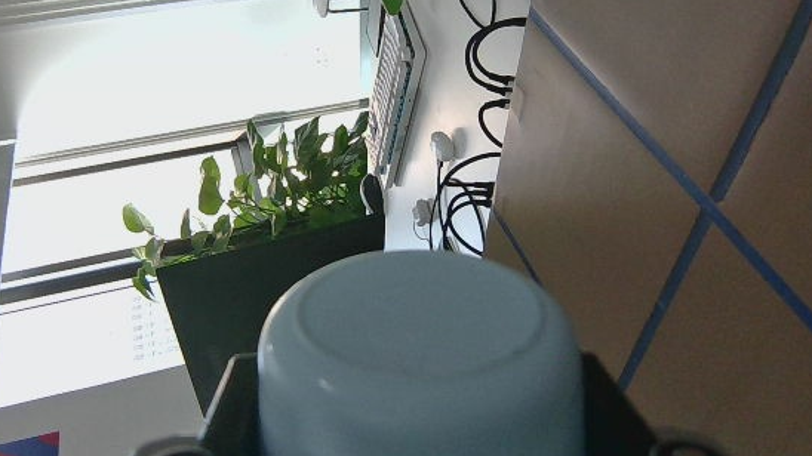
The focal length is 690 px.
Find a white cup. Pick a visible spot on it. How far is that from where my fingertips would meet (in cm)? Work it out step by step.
Where the fingertips would meet: pixel (412, 387), depth ≈ 16.0 cm
White cup: pixel (423, 369), depth ≈ 11.1 cm
Ahead = object depth - fingertip depth = 11.1 - 16.0 = -4.9 cm
Right of the fingertips ≈ -0.2 cm
Down from the fingertips ≈ -2.1 cm
Total distance = √(ahead² + right² + down²) = √((-4.9)² + (-0.2)² + (-2.1)²) = 5.3 cm
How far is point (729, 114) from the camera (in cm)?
38.6
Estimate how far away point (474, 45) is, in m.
0.696
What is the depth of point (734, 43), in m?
0.373
